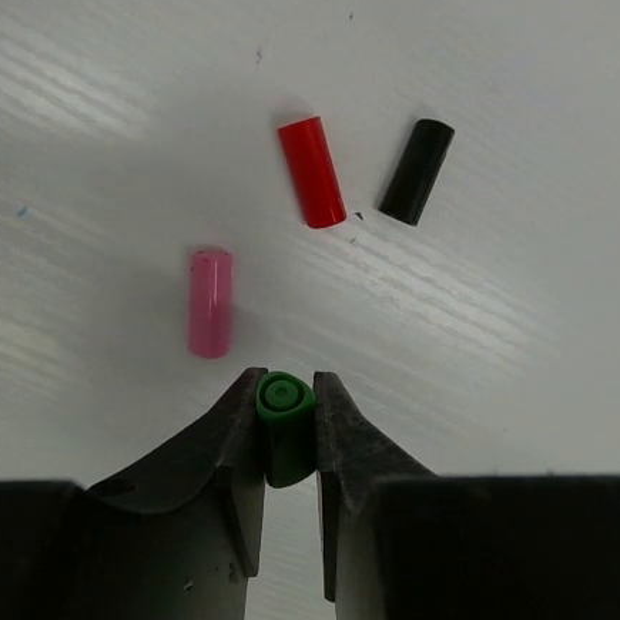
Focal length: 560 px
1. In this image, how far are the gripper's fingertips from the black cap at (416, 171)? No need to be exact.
7 cm away.
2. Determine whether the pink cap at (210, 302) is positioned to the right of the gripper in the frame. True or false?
False.
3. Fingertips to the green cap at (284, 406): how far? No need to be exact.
roughly 3 cm
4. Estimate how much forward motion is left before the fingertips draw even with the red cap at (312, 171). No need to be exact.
Close to 5 cm.
